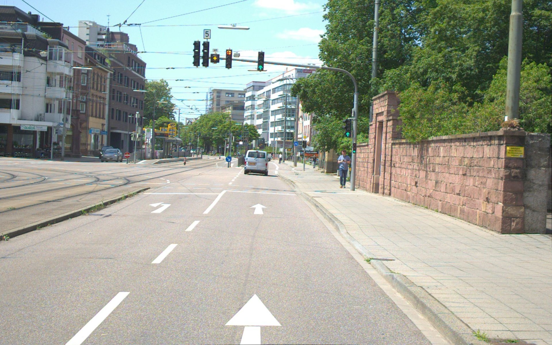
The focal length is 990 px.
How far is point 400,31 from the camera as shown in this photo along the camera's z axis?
54.6 metres

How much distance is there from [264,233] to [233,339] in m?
11.1

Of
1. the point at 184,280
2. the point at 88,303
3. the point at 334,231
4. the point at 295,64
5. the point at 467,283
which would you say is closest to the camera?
the point at 88,303

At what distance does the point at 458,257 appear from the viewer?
14.7 m

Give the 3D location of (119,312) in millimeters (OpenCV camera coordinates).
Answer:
(-1485, 1363, 9444)

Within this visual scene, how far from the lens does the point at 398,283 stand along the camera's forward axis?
11597 mm

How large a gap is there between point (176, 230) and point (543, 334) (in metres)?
12.4

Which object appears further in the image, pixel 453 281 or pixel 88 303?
pixel 453 281

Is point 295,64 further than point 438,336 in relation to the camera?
Yes

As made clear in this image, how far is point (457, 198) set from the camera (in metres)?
23.9

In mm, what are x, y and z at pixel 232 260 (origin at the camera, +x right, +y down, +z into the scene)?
(-610, 1317, 14310)

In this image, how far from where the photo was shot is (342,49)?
52.1 metres

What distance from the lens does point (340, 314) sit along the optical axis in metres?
9.55

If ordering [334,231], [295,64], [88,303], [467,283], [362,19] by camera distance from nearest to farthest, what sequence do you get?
[88,303], [467,283], [334,231], [295,64], [362,19]

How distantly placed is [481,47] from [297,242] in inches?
1009

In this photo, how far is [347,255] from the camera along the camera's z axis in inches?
592

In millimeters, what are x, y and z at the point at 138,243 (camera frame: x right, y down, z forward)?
(-2314, 1258, 16751)

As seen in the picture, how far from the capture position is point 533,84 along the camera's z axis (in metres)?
25.7

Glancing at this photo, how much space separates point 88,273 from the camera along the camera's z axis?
1249cm

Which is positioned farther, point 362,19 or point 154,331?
point 362,19

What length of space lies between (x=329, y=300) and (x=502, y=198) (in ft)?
32.3

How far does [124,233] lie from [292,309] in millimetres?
9530

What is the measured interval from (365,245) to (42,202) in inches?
521
